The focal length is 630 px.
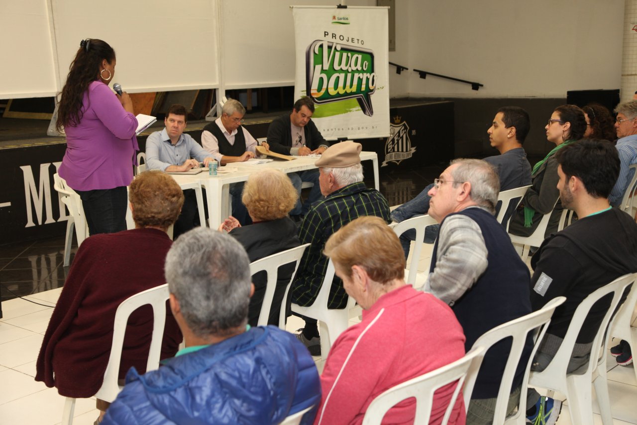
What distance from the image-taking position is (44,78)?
19.3 ft

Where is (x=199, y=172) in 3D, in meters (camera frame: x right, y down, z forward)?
(-0.88, -0.30, 4.61)

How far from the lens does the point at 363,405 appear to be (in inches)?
58.5

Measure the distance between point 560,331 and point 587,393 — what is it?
0.93ft

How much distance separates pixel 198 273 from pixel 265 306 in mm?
1196

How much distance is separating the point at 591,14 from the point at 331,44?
4.86 meters

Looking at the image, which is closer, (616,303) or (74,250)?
(616,303)

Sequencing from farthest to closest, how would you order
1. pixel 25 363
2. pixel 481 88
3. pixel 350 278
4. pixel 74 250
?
pixel 481 88
pixel 74 250
pixel 25 363
pixel 350 278

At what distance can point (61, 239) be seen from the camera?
19.2 feet

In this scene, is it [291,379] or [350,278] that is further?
[350,278]

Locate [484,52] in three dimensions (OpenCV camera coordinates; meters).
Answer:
(2.88, -2.77, 10.85)

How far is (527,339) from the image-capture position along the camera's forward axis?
6.36 ft

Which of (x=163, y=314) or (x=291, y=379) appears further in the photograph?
(x=163, y=314)

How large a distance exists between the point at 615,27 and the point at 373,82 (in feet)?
14.3

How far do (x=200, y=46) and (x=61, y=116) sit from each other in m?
3.81

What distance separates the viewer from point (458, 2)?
11.0 meters

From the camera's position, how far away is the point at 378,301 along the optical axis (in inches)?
62.5

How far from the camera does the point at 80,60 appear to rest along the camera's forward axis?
11.6ft

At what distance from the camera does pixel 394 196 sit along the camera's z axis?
7.66 meters

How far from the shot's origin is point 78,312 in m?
2.16

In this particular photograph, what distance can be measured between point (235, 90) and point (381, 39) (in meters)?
2.12

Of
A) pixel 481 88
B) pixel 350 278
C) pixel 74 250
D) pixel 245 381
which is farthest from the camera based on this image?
pixel 481 88

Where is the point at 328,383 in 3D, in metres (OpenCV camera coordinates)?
(0.02, 0.41, 1.50)
